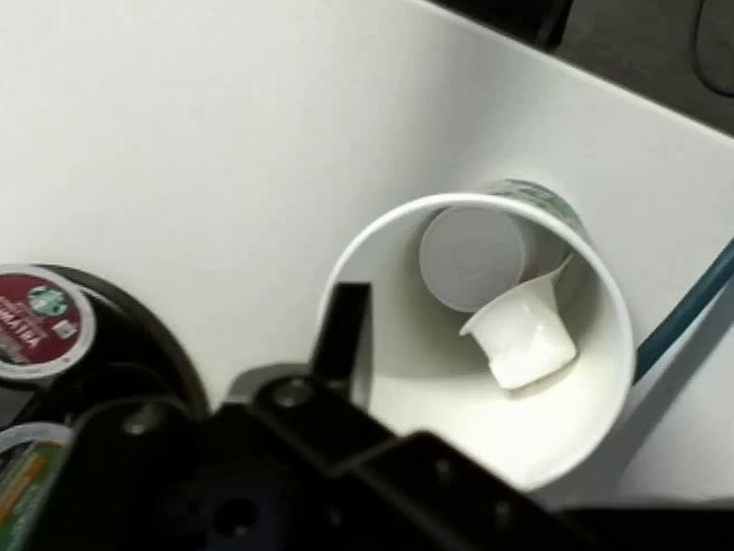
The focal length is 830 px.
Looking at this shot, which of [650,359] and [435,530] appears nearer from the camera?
[435,530]

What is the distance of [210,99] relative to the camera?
1.165ft

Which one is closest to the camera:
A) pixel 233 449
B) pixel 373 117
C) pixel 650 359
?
pixel 233 449

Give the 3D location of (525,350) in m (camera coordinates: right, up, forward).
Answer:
(0.051, -0.024, 0.264)

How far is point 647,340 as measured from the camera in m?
0.30

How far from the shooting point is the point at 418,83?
328 mm

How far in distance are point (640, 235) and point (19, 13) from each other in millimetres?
280

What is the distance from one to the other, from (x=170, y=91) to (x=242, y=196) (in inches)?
2.14

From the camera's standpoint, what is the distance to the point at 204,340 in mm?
385

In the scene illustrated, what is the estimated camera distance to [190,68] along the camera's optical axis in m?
0.35

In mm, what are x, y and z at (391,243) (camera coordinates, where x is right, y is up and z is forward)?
(8, 11, 272)

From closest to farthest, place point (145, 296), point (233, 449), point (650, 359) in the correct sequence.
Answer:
1. point (233, 449)
2. point (650, 359)
3. point (145, 296)

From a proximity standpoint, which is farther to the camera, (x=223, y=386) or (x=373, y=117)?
(x=223, y=386)

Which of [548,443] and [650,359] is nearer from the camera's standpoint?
[548,443]

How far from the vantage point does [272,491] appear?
0.385ft

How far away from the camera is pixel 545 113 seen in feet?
1.04

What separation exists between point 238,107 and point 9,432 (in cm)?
15.3

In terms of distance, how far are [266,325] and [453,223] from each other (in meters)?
0.12

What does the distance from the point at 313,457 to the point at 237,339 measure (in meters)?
0.28

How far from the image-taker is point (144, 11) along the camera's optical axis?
35.3 centimetres

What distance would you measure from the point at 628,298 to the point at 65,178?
0.825 feet

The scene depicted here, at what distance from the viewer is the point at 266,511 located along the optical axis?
0.391 ft

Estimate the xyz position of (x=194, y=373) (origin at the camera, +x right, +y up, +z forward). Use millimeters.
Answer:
(-78, -44, 389)
